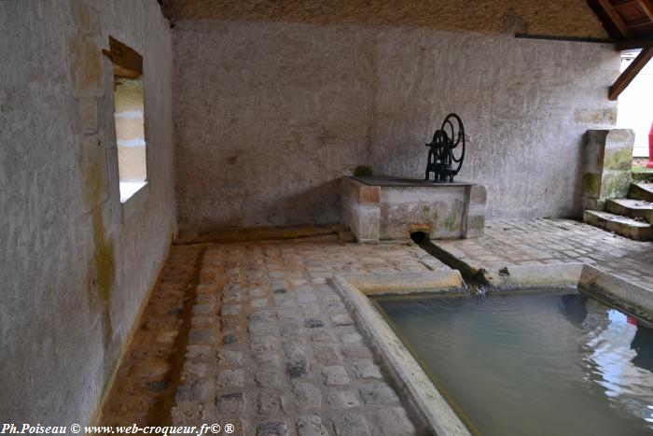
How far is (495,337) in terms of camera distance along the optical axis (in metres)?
3.49

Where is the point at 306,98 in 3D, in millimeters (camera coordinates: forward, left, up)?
(6145, 266, 1582)

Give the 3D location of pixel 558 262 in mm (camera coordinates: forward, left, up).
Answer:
(4762, -2380, -460)

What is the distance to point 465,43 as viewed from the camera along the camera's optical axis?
21.4ft

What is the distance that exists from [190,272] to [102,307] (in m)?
2.09

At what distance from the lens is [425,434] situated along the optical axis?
2.06 metres

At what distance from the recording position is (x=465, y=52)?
653cm

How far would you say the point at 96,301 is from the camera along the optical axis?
224cm

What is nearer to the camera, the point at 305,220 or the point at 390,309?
the point at 390,309

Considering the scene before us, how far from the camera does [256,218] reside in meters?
6.29

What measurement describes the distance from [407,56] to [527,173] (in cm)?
260

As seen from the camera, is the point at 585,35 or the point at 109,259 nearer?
the point at 109,259

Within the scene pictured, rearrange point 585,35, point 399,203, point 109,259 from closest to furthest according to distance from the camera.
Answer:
point 109,259, point 399,203, point 585,35

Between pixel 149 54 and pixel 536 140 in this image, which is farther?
pixel 536 140

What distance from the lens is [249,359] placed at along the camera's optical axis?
2.71m

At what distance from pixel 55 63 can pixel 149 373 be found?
5.47 ft

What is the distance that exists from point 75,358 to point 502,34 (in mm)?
6682

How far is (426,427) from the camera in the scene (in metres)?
2.08

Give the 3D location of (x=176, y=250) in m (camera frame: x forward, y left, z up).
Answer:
(5.21, 1.68, -0.37)

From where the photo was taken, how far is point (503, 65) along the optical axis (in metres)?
6.70

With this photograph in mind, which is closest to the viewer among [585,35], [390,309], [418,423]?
[418,423]

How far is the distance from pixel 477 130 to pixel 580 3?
2288 mm

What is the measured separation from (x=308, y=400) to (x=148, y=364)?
1007mm
